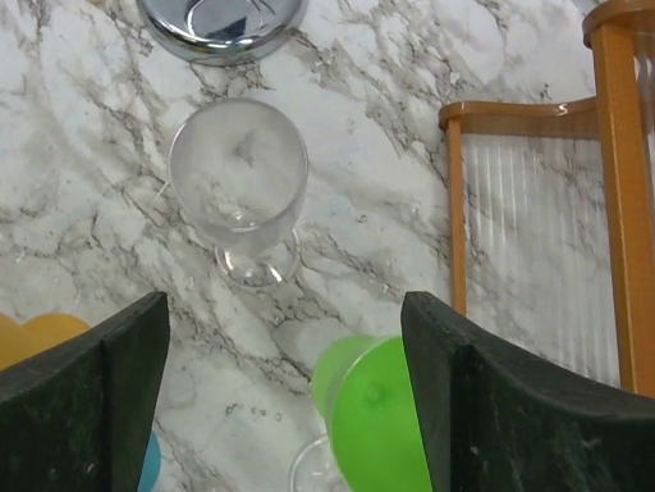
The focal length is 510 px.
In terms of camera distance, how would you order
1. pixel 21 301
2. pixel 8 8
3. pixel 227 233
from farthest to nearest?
pixel 8 8 → pixel 21 301 → pixel 227 233

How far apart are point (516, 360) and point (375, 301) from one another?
0.31 meters

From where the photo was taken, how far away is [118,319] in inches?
4.64

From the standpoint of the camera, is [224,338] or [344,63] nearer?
[224,338]

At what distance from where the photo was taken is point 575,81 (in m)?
0.45

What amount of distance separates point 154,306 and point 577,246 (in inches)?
15.28

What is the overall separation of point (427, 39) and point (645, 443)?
0.45 meters

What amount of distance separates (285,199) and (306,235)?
0.664ft

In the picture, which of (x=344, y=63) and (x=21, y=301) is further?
(x=344, y=63)

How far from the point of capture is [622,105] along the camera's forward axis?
26.9 centimetres

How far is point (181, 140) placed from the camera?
7.40 inches

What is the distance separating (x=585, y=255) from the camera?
42.4cm

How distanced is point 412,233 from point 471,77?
151 mm

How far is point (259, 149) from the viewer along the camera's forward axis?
201mm

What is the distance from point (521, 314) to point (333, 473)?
193 millimetres

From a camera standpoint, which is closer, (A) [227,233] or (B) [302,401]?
(A) [227,233]

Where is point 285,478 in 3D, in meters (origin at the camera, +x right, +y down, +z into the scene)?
(-0.031, 0.171, 0.372)

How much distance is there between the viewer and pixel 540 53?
0.45 m

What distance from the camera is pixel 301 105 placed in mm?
420

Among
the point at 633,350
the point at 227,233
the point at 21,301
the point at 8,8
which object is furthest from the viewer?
the point at 8,8

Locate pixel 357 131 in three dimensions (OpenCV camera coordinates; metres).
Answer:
(0.025, -0.096, 0.421)

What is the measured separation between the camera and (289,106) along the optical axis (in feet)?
1.37

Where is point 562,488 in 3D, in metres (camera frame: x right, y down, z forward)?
(0.029, 0.030, 0.063)
